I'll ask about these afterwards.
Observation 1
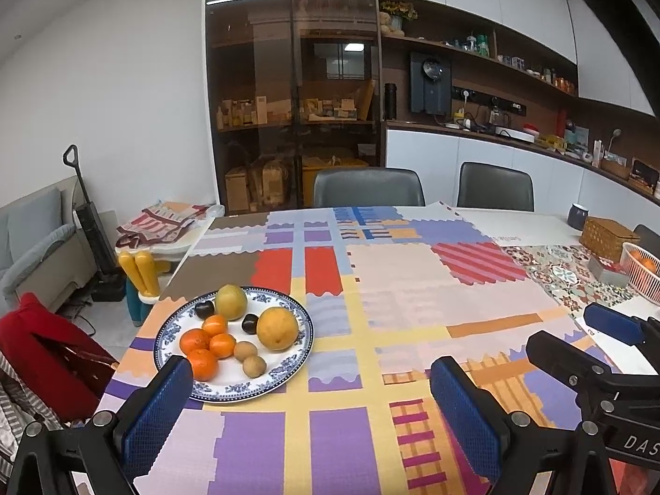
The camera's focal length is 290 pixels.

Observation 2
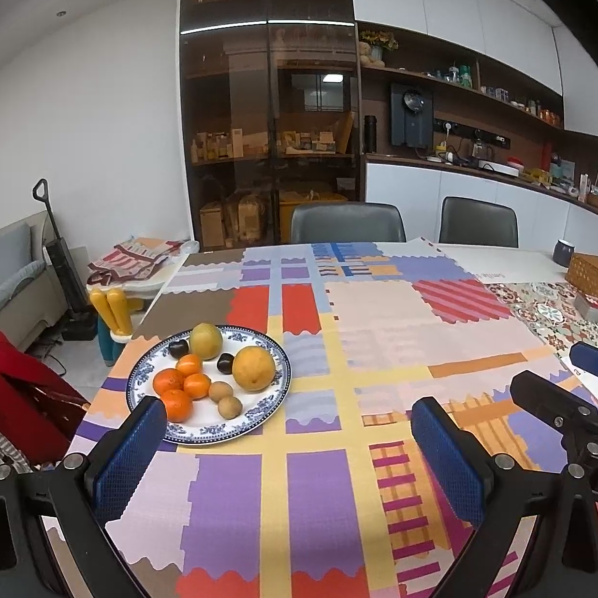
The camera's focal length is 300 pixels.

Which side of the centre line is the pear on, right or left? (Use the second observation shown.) left
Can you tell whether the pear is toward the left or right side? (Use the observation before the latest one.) left
